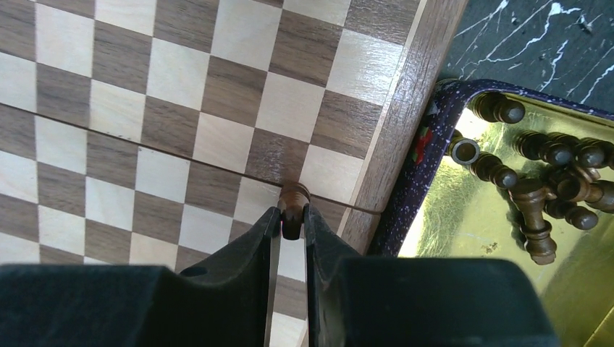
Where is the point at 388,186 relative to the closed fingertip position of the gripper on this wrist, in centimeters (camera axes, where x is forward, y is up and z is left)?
(2.4, 1.2, -5.2)

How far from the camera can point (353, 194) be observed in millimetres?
177

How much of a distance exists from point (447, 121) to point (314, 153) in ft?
0.222

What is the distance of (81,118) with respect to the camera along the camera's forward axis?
175mm

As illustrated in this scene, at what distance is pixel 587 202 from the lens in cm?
17.4

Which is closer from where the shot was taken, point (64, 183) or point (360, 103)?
point (360, 103)

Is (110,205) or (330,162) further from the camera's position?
(110,205)

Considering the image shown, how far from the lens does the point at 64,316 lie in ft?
0.100

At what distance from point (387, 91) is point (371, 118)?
0.050ft

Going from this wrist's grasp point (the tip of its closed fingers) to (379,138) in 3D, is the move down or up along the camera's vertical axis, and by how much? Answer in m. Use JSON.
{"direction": "up", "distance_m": 0.038}

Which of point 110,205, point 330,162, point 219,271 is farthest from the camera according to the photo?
point 110,205

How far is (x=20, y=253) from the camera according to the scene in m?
0.210

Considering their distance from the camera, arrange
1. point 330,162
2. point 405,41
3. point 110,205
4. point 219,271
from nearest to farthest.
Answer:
1. point 219,271
2. point 405,41
3. point 330,162
4. point 110,205

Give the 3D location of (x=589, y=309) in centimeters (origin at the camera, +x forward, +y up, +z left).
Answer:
(21.2, -9.1, -19.2)

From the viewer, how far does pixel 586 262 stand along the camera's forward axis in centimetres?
20.1

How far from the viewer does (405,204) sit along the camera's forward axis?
15.8cm

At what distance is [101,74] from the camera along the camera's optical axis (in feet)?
0.545

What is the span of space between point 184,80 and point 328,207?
0.104m

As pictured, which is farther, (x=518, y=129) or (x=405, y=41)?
(x=518, y=129)

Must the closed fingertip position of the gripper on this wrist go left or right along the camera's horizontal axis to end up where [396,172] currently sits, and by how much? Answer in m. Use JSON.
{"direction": "right", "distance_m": 0.056}

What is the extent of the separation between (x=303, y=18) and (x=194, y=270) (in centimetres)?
12.7

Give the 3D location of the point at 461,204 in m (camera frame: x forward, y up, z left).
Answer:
(0.195, -0.017, -0.096)

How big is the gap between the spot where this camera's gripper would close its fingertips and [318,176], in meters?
0.034

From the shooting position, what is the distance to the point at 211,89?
0.164m

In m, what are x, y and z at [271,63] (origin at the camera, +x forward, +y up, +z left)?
(0.158, 0.057, 0.018)

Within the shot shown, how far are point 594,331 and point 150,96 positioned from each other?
0.324m

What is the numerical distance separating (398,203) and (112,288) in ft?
0.502
